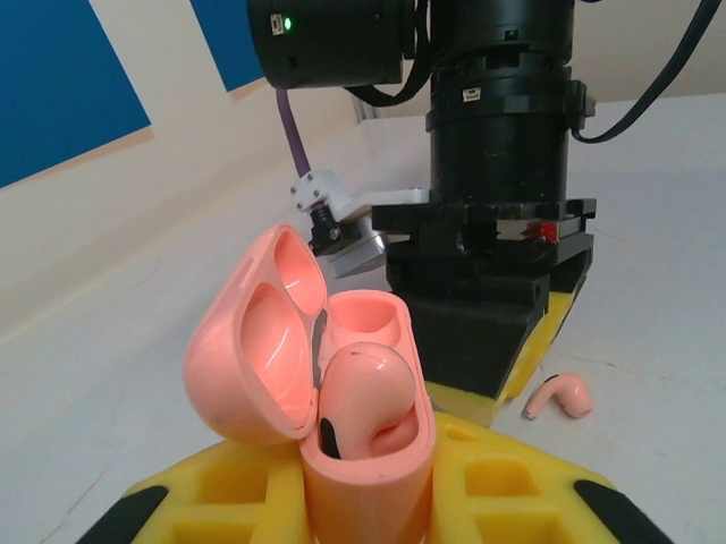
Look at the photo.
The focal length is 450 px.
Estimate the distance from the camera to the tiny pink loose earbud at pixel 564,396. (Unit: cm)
21.5
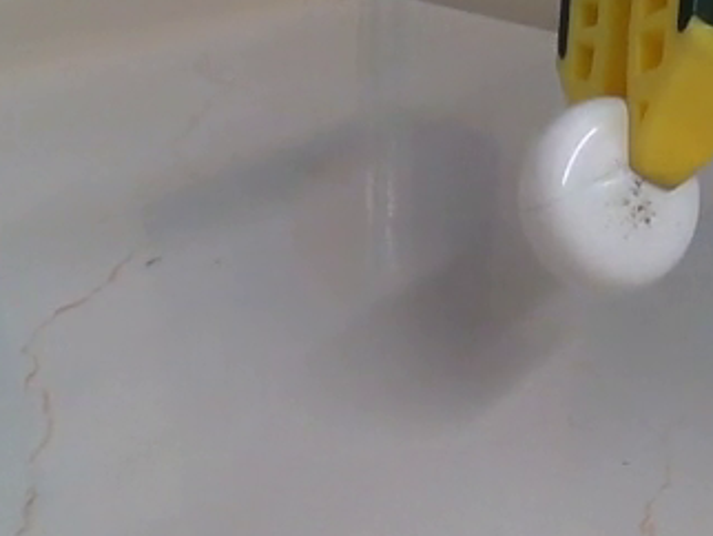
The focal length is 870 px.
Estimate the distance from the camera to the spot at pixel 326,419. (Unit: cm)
26.5
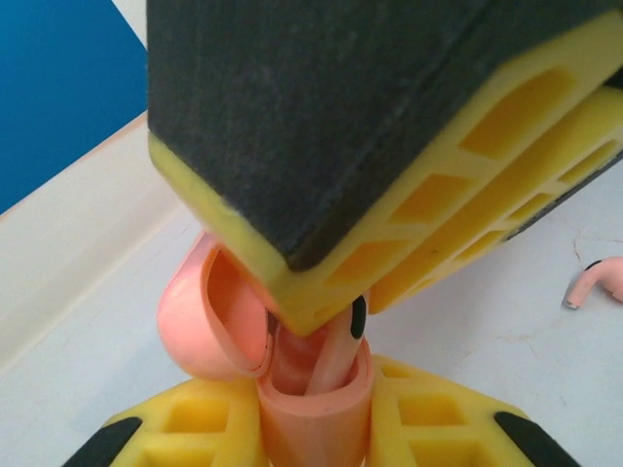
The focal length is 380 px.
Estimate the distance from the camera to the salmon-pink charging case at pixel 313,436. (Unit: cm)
6.5
